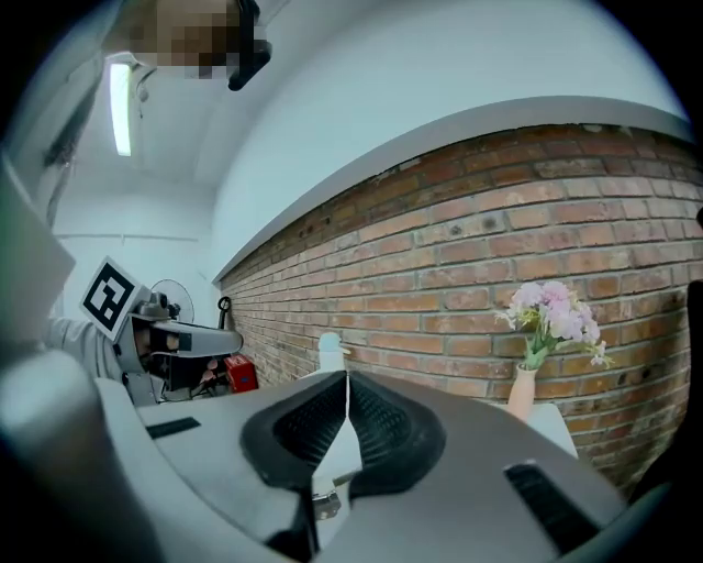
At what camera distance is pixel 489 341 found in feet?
1.045

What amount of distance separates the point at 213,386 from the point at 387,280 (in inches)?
95.08

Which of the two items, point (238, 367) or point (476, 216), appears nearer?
point (476, 216)

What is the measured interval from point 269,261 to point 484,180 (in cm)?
110.1

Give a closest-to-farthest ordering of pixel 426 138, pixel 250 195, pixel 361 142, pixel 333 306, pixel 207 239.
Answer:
1. pixel 426 138
2. pixel 361 142
3. pixel 333 306
4. pixel 250 195
5. pixel 207 239

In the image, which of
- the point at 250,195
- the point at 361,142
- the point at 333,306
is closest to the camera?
the point at 361,142

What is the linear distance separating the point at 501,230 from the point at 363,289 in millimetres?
422

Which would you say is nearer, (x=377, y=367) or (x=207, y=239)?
(x=377, y=367)

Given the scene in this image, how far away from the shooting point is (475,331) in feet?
1.120

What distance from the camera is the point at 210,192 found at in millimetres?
2034

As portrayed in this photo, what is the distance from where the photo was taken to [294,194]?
56.4 cm

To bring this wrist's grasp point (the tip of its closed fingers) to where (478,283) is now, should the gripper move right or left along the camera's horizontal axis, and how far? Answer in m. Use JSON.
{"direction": "right", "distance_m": 0.305}

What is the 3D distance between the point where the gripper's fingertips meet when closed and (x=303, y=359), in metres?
0.768

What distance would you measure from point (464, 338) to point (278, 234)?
1.005 meters

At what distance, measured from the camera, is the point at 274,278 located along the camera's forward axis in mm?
946

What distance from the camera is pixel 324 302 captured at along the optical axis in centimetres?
66.5

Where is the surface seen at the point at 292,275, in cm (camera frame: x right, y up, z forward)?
(-30.3, 5.6, 81.6)

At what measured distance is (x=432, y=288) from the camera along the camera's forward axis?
1.352 ft

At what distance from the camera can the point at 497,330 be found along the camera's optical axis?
1.015 feet

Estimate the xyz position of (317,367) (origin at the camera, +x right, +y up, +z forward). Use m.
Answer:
(-0.156, -0.368, 0.704)

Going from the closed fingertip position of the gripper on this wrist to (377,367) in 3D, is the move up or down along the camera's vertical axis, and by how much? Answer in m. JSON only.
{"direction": "down", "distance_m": 0.213}

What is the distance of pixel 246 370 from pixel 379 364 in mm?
1356

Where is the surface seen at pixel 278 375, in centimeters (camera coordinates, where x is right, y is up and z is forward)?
(-49.1, -59.0, 97.7)

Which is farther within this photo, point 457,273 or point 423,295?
point 423,295

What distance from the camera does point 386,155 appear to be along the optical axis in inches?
14.83

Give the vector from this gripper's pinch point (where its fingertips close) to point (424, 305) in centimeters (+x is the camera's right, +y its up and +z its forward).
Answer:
(19.9, 0.3, 31.6)

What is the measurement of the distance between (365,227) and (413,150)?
273 mm
